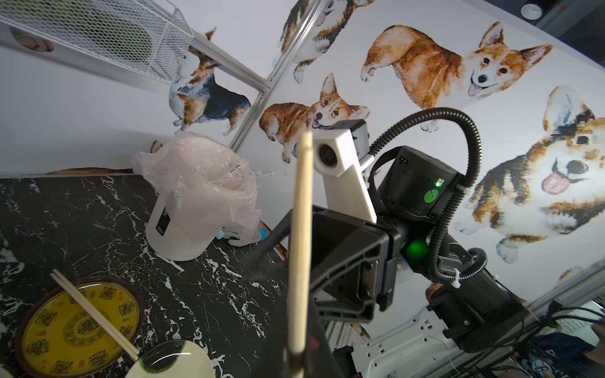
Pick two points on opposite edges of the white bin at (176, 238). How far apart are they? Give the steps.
True span ≈ 13.9 cm
Opposite edges: (150, 220), (200, 254)
Span in the image = sqrt((200 - 150)^2 + (254 - 220)^2) = 60 px
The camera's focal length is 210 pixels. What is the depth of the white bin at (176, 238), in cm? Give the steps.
Distance = focal length * true span / span in the image = 210 * 13.9 / 60 = 48.6 cm
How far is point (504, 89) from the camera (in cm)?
56.0
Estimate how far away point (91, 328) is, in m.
0.342
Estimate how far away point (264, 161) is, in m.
0.896
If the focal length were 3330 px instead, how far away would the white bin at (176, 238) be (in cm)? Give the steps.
Distance = focal length * true span / span in the image = 3330 * 13.9 / 60 = 771.5 cm
